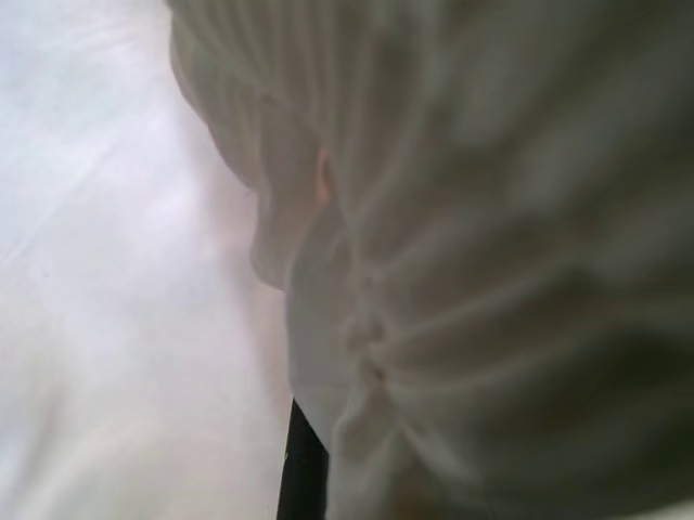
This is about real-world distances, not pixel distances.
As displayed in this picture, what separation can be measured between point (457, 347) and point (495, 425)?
0.017 meters

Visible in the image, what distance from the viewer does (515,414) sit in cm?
7.1

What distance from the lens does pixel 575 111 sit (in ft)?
0.210

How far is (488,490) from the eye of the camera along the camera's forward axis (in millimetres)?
73

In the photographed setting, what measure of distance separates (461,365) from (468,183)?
0.118 ft

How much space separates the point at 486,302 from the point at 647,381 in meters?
0.029

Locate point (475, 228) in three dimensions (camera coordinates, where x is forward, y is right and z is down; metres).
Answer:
(0.086, 0.027, -0.007)

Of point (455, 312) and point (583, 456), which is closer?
point (583, 456)

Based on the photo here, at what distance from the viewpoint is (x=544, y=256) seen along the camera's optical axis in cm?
7.4

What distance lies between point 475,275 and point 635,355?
3.1 centimetres

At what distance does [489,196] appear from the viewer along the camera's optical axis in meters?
0.081

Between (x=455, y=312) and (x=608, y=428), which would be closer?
(x=608, y=428)

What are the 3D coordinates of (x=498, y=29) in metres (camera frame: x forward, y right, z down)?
(0.068, 0.025, -0.037)

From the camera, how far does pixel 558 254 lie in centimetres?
7.3

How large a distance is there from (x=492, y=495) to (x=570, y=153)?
0.192 ft

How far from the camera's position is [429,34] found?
8.1 centimetres

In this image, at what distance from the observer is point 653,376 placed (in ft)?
0.197

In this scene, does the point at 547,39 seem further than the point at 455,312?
No

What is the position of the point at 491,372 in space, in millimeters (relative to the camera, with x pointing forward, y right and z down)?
(77, 27, 20)

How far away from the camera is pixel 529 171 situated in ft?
0.240

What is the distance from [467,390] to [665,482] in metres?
0.032
